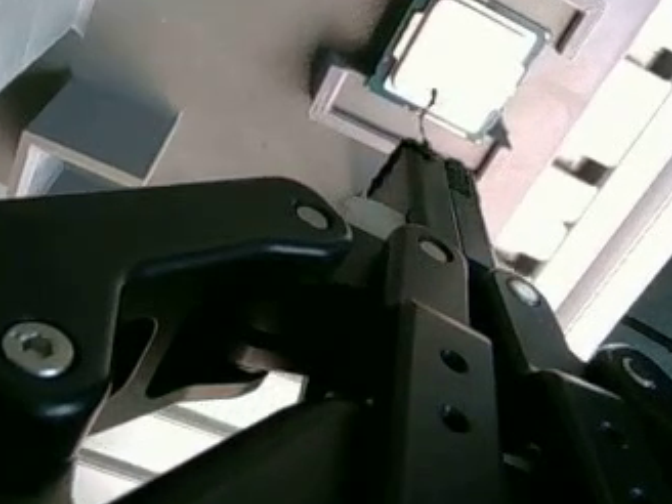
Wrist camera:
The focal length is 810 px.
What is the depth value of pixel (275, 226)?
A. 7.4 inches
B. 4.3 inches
B
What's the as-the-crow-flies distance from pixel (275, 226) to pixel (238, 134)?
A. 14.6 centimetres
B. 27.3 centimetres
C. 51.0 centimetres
A
